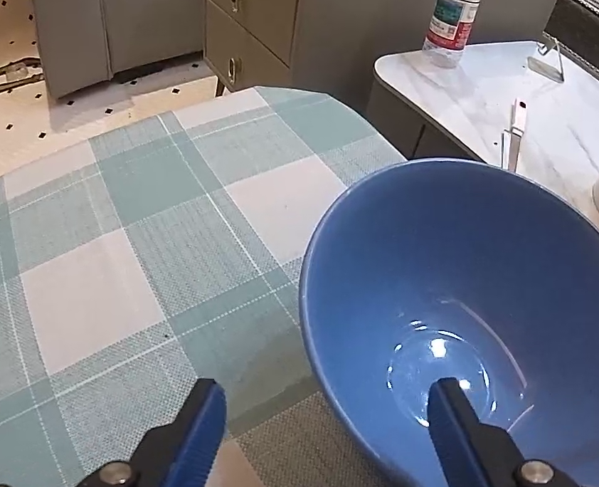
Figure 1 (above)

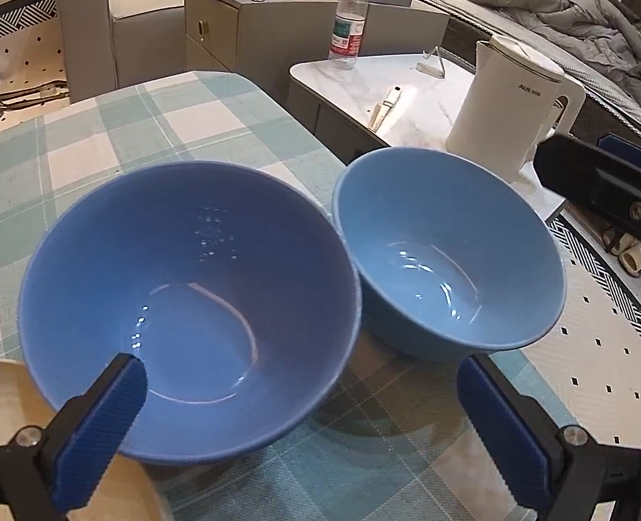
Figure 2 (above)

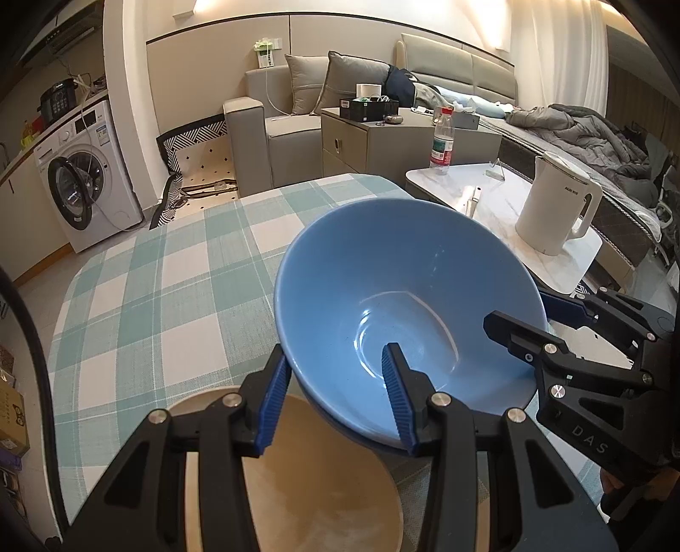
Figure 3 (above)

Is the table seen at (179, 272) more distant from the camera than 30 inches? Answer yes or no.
No
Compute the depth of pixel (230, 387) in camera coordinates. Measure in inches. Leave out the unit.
6.4
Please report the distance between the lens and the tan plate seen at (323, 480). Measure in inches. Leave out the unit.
6.0
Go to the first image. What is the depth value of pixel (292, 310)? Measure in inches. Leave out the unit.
9.5
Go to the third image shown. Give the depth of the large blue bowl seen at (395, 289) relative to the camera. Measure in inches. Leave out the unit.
8.2
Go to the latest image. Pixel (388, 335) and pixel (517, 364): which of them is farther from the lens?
pixel (388, 335)
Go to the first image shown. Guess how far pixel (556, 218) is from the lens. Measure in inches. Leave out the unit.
7.8
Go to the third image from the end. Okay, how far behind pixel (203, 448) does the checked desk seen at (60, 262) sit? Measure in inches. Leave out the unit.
6.0
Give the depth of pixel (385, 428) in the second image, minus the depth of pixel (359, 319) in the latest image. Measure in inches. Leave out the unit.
1.2
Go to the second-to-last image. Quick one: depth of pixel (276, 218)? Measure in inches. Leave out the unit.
8.5
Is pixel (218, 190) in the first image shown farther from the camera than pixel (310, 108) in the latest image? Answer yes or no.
No
